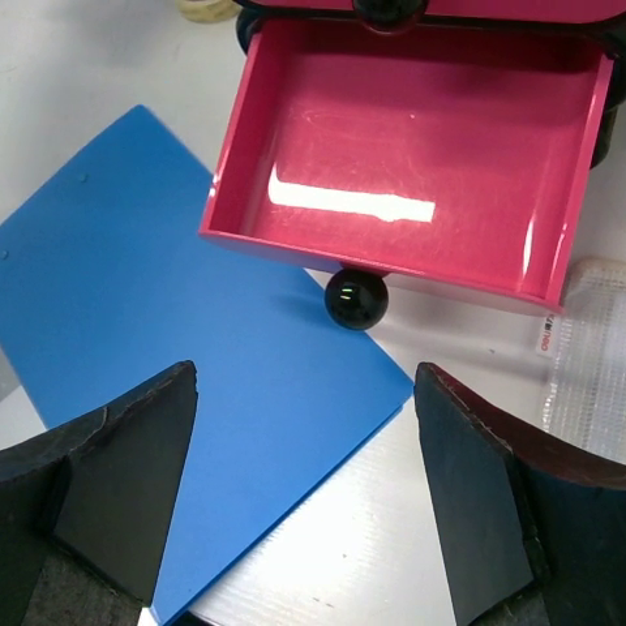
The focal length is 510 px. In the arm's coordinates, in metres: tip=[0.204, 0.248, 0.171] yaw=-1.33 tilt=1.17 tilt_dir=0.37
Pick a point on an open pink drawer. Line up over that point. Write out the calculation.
Open pink drawer: at (415, 171)
Going straight down, the gripper lands at: (393, 414)
Offset right in the picture ≈ 0.025 m
Offset up in the picture ≈ 0.115 m
Picture right, in the arm's axes = (cos(yaw), sin(yaw)) = (cos(-1.33), sin(-1.33)) = (0.238, -0.971)
Picture up, in the arm's axes = (-sin(yaw), cos(yaw)) = (0.971, 0.238)
Move = offset right × picture right + offset up × picture up = 0.025 × (0.238, -0.971) + 0.115 × (0.971, 0.238) = (0.118, 0.003) m
Goal = tip + move = (0.204, 0.248) + (0.118, 0.003) = (0.322, 0.251) m
Distance to move = √(0.118² + 0.003²) = 0.118 m
Lined up to begin with (within 0.02 m)? 0.118 ≥ 0.02, so no
